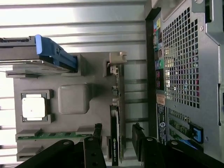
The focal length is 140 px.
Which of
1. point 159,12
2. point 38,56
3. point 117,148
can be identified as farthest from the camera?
point 159,12

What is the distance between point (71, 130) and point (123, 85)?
0.450 feet

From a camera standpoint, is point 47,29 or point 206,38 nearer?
point 206,38

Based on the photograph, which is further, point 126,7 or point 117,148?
point 126,7

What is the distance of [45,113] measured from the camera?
0.849 feet

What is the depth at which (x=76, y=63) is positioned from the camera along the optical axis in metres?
0.232

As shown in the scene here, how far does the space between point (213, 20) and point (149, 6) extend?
138mm

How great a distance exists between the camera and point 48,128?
27.3cm

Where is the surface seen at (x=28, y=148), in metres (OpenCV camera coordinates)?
(-0.162, 0.124, 0.266)

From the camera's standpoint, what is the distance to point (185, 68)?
16.6 centimetres

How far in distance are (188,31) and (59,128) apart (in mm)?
268

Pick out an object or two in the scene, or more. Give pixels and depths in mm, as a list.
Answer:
- gpu [114,140]: 202 mm

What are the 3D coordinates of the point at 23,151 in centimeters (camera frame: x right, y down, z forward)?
(-16.8, 12.5, 25.9)

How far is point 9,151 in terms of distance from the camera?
0.923 feet

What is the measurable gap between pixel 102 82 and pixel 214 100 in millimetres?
191

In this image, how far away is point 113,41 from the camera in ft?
0.913

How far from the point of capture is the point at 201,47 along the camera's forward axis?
0.133 metres

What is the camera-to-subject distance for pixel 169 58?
20.3 cm
